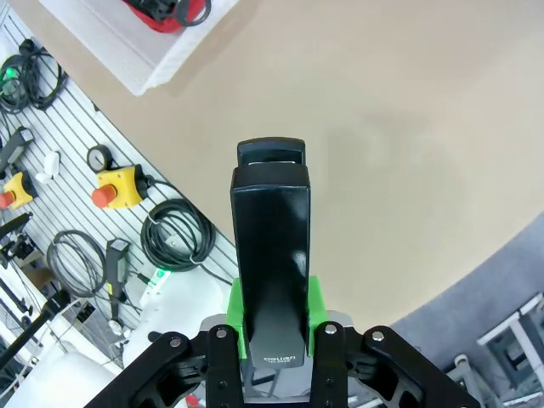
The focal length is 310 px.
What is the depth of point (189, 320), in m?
0.529
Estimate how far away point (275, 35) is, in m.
0.324
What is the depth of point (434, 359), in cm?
160.2
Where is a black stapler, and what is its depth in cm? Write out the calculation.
Pixel: (269, 263)
Opposite edges: (236, 253), (308, 253)
Apparent size = 308 - 236 = 72 px
True size ≈ 2.5 cm
Depth = focal length · true size / apparent size = 310 · 2.5 / 72 = 10.8 cm
